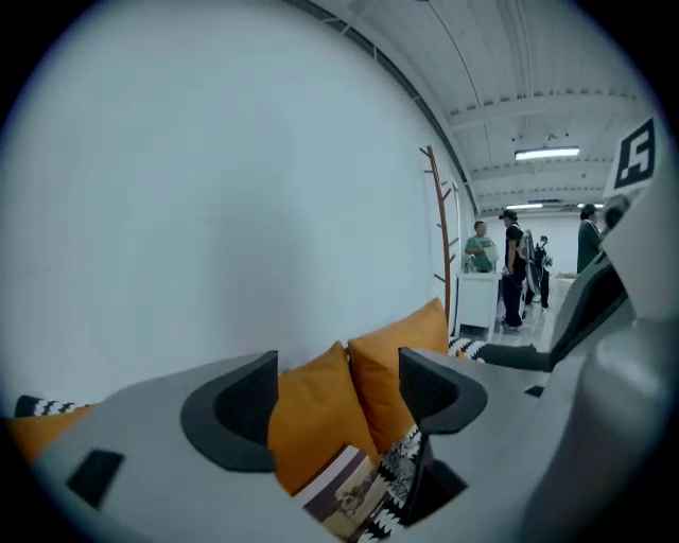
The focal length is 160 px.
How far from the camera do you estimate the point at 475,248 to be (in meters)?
2.31

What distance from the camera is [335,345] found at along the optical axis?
0.38 m

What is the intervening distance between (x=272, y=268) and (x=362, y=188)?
0.47 metres

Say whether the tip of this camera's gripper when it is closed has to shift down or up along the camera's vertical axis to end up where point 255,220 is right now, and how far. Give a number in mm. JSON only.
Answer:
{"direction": "up", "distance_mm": 176}

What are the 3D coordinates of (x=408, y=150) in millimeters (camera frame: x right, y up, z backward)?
(501, 859, -907)

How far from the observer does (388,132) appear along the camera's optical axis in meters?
0.75

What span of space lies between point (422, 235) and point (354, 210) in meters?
0.64

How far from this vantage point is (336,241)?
0.51 meters

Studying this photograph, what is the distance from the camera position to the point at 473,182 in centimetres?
275.4

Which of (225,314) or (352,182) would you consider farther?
(352,182)

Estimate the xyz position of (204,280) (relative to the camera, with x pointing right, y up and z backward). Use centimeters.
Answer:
(-26.9, -1.7, -26.9)

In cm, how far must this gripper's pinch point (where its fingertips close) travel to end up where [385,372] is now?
30.4

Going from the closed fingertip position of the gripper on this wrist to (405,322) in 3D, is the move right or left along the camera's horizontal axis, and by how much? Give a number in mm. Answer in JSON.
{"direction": "right", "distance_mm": 217}

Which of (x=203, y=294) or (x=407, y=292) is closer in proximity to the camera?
(x=203, y=294)

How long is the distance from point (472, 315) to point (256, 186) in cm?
234.1

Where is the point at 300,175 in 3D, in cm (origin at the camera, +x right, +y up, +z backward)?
(-10.6, 28.2, -41.7)

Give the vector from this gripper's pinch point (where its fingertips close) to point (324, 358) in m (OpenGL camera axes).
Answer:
(-0.039, -0.150, -0.237)

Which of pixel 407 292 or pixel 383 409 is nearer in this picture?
pixel 383 409

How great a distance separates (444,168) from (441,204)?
1.32m

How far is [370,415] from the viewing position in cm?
33.1

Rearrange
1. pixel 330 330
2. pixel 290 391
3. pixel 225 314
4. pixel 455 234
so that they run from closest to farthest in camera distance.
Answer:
pixel 290 391
pixel 225 314
pixel 330 330
pixel 455 234

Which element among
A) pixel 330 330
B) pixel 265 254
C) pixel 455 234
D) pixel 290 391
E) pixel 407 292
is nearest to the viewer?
pixel 290 391

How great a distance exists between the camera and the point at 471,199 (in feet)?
12.01

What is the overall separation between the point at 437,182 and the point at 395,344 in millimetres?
1074

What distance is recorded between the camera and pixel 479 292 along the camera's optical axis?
5.004 ft

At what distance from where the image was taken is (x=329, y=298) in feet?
1.60

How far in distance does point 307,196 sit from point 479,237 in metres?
3.35
